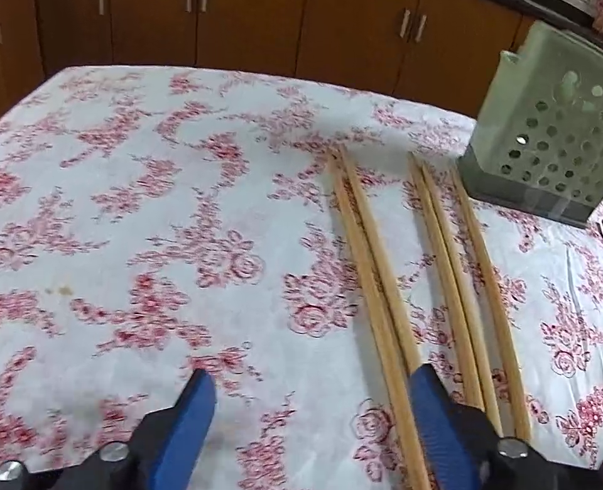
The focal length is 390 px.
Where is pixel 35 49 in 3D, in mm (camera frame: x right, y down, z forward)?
(-1123, -851, 1197)

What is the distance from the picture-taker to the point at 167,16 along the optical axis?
45.89 inches

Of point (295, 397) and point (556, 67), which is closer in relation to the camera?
point (295, 397)

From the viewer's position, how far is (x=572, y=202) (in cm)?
25.4

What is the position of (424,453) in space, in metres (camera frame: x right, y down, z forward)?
(0.049, 0.083, 0.133)

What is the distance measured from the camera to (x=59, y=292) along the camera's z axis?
163mm

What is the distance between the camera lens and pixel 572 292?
21.0 centimetres

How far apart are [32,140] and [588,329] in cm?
42.2

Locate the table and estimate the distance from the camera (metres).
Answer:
(96,257), 0.181 metres

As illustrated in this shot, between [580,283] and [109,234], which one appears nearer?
[109,234]

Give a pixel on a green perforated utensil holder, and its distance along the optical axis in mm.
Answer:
(561,150), 226 mm

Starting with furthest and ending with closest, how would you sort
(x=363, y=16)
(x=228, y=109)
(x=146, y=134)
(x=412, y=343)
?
(x=363, y=16)
(x=228, y=109)
(x=146, y=134)
(x=412, y=343)

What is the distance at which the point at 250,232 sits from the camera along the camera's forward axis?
0.682 ft

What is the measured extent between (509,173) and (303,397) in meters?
0.212

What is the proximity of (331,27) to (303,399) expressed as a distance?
131.0 cm

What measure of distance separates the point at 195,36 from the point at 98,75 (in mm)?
1072

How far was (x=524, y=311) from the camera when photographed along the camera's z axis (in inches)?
7.64

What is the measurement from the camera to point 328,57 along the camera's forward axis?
49.40 inches

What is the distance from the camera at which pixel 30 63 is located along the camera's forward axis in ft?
3.933
